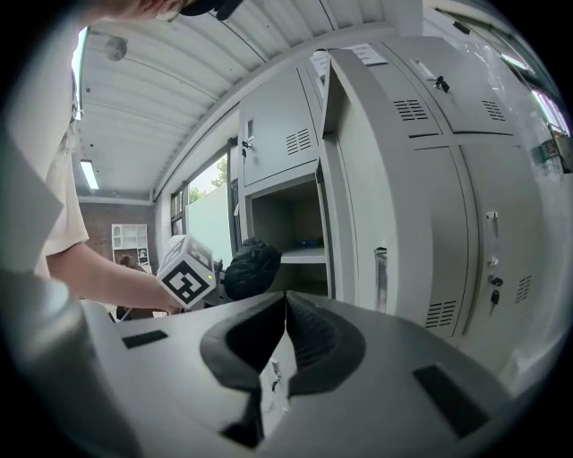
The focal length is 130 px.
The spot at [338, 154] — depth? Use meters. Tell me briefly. The spot at [338, 154] appears at a camera distance of 0.156 meters.
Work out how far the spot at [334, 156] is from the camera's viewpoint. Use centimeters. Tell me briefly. The estimated depth of the spot at [334, 156] from the camera is 15.8 centimeters.
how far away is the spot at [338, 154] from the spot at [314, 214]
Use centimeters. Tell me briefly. distance from the spot at [314, 214] to the spot at [338, 154] is roughly 56.4 centimeters
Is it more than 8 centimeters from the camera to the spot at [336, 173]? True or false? True.
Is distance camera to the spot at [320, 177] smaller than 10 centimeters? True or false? False.
